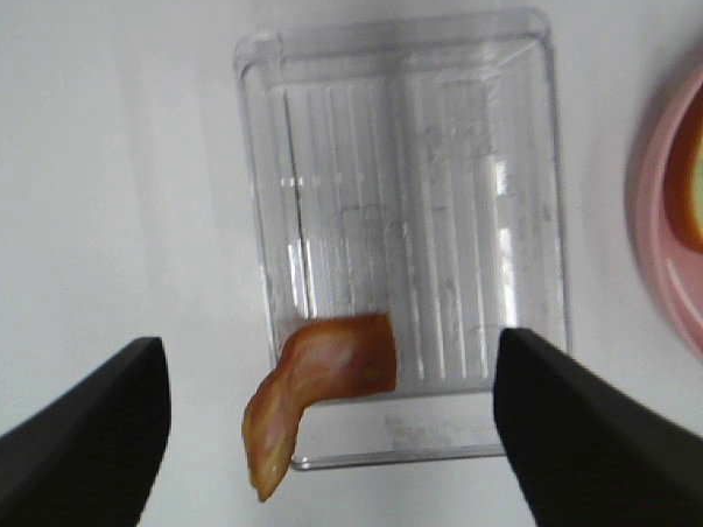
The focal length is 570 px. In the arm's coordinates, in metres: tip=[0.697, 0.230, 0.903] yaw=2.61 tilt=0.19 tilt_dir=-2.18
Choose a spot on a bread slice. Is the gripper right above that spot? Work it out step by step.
Bread slice: at (683, 177)
Going straight down, the gripper lands at: (316, 225)
Offset right in the image ≈ 0.173 m
Offset up in the image ≈ 0.030 m
Image right, in the arm's axes = (cos(yaw), sin(yaw)) = (cos(2.61), sin(2.61)) = (-0.862, 0.507)
Image up, in the arm's axes = (-sin(yaw), cos(yaw)) = (-0.507, -0.862)
Move = offset right × image right + offset up × image up = 0.173 × (-0.862, 0.507) + 0.030 × (-0.507, -0.862) = (-0.164, 0.062) m
New position = tip + move = (0.697, 0.230) + (-0.164, 0.062) = (0.533, 0.292) m
Length of the move = √((-0.164)² + 0.062²) = 0.175 m
Lined up (within 0.02 m)? 0.175 ≥ 0.02, so no
